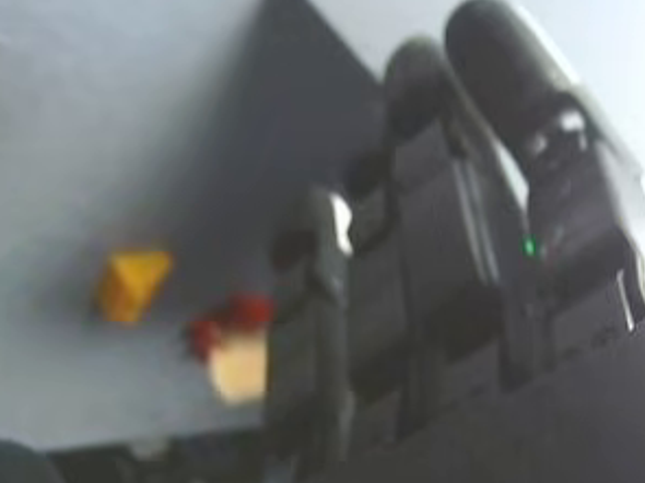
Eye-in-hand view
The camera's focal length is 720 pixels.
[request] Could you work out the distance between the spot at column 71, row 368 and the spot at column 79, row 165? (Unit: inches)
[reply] 6.8 inches
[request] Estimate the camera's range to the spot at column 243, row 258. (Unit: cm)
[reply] 44.1 centimetres
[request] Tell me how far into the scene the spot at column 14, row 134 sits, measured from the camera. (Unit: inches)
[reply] 10.7 inches
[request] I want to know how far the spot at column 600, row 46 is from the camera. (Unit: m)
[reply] 0.220 metres
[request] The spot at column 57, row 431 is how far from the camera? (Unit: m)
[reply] 0.482 metres
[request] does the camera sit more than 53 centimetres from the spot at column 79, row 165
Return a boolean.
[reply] false
